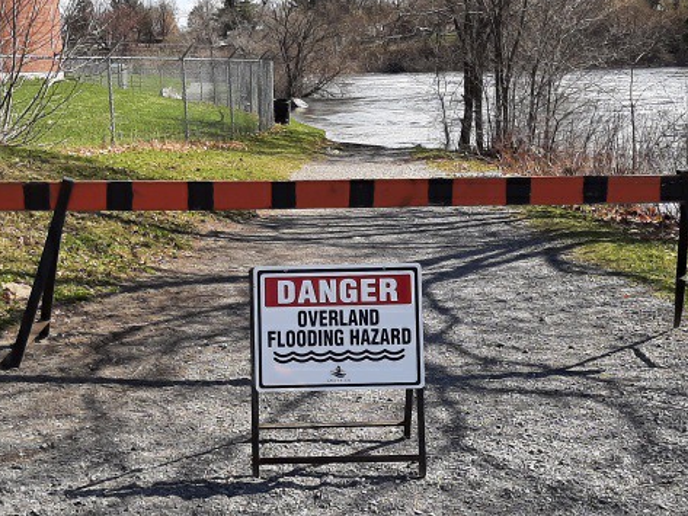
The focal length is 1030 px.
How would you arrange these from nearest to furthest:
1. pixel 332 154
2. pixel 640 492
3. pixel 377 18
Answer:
pixel 640 492
pixel 332 154
pixel 377 18

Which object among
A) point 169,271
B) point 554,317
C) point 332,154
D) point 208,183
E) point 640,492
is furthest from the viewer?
point 332,154

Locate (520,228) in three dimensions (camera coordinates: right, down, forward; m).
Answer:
(2.19, -0.36, 13.06)

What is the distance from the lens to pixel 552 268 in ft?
34.0

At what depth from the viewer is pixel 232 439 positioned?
17.5 ft

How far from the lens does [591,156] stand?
62.1 ft

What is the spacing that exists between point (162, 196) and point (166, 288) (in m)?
2.81

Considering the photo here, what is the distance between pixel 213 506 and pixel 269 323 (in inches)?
36.1

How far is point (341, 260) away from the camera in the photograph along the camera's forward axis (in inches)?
434

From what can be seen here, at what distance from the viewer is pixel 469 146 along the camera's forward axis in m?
29.5

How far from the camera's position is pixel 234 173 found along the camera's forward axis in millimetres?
17989

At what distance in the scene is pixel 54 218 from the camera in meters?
6.76

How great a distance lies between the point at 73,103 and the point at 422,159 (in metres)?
12.1

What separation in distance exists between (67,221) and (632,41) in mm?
18929

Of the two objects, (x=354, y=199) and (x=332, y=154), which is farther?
(x=332, y=154)

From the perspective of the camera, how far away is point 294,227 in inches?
551

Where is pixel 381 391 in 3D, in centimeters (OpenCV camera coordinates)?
(23, 82, 629)

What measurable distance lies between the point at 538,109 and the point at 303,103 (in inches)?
1283

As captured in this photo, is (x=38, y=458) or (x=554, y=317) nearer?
(x=38, y=458)

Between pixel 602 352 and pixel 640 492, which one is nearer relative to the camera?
pixel 640 492

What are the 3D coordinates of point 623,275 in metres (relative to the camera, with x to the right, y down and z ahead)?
(2.61, 0.17, 9.84)

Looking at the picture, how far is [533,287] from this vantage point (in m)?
9.45

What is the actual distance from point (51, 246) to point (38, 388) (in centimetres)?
108
